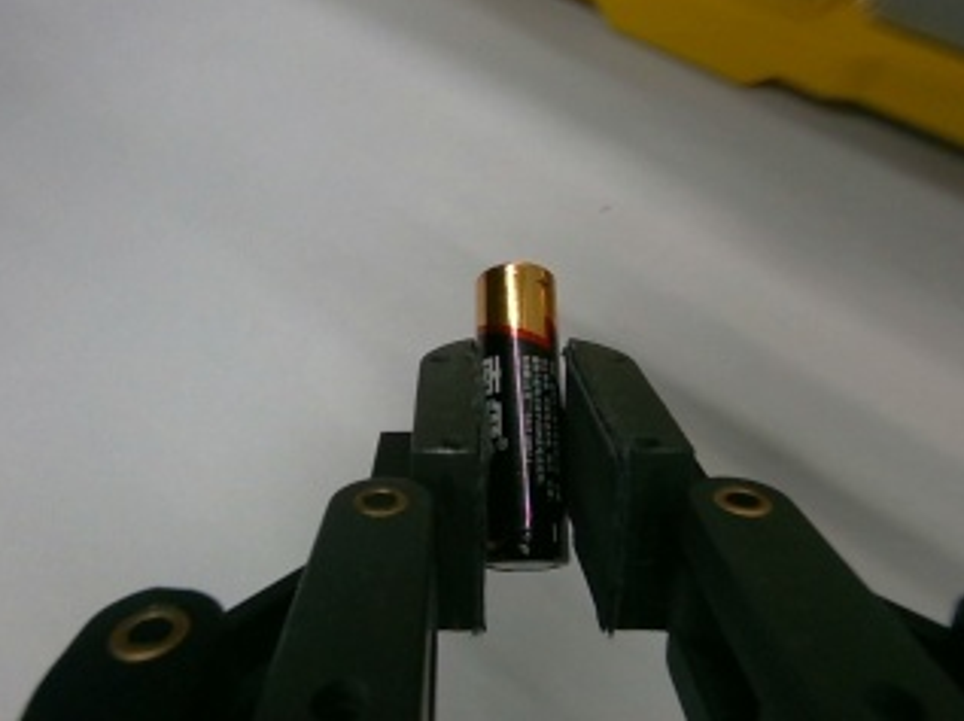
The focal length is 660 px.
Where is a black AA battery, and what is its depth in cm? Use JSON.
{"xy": [515, 287], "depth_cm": 9.3}
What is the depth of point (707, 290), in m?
0.168
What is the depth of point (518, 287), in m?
0.093
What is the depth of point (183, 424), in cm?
15.4
